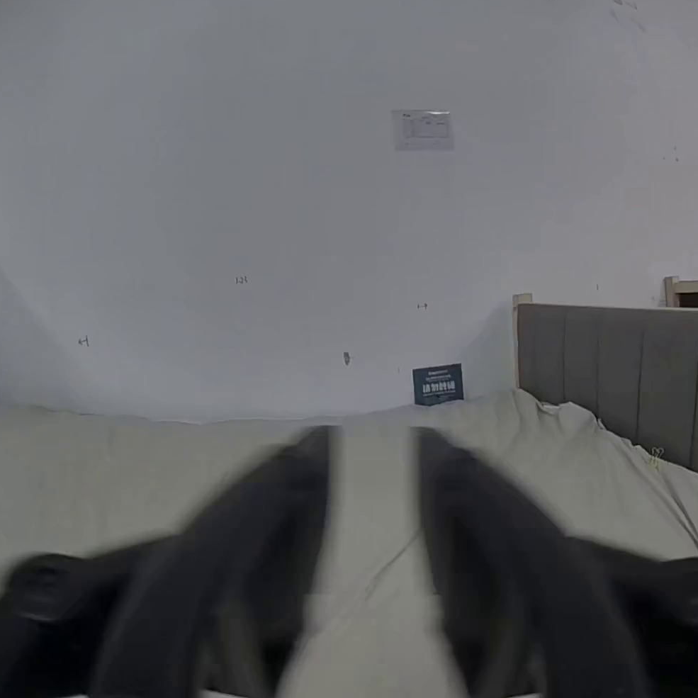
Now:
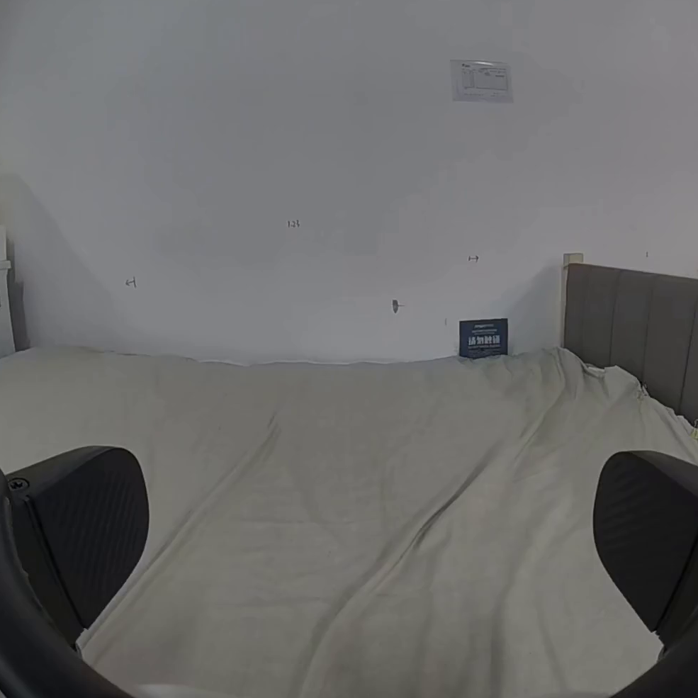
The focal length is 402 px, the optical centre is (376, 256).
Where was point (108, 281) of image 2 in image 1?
[62, 339]
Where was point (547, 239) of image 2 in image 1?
[495, 281]
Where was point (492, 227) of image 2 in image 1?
[439, 274]
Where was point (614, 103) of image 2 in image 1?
[556, 142]
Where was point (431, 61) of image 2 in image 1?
[373, 113]
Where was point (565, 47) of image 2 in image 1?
[505, 92]
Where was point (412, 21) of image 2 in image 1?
[354, 74]
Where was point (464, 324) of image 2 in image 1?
[418, 372]
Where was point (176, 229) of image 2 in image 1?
[127, 287]
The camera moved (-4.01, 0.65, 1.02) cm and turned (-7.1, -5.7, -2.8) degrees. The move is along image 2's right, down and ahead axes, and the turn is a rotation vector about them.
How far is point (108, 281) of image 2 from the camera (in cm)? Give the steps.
In image 1: (62, 339)
Lens distortion: too large to triangulate
Estimated depth ≈ 131.4 cm
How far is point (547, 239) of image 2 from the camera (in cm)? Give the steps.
In image 1: (495, 281)
Lens distortion: too large to triangulate
Estimated depth ≈ 135.8 cm
